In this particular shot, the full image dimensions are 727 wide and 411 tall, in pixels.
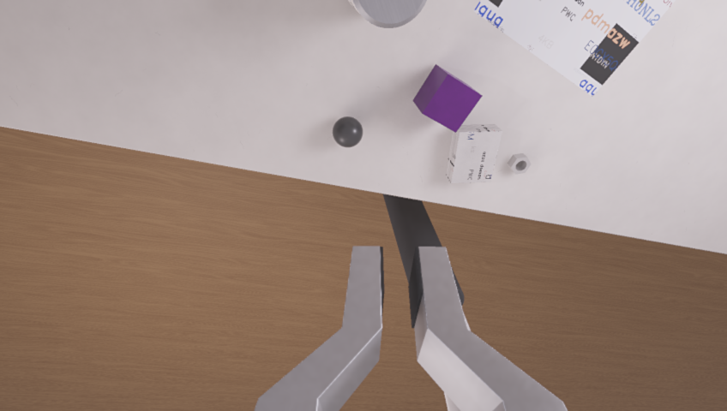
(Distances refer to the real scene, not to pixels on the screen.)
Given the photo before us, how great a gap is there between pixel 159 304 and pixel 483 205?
65.05 inches

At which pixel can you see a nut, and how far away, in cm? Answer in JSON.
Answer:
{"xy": [522, 166], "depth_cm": 52.8}

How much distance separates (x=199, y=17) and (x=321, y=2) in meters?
0.13

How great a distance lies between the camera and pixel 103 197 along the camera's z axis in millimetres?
1362

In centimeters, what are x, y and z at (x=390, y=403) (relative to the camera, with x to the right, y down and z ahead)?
(17.5, 128.8, 235.8)

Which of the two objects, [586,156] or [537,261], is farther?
[537,261]

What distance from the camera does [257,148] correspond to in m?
0.48

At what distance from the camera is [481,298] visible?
1.89 meters

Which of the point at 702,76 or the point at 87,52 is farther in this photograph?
the point at 702,76

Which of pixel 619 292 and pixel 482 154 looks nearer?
pixel 482 154

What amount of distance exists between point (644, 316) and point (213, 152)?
257.3cm

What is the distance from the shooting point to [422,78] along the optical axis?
0.45m

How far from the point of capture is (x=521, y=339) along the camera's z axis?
2.12 metres

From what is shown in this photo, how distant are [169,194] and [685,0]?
4.876 ft

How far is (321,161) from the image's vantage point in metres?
0.50

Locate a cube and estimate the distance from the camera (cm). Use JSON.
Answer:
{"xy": [446, 98], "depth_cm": 41.6}

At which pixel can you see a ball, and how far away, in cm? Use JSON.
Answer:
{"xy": [347, 132], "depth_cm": 44.0}

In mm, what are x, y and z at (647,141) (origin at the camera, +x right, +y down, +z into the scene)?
(419, -94, 535)

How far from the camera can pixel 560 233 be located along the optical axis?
5.580ft

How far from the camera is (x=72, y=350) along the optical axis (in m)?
1.79
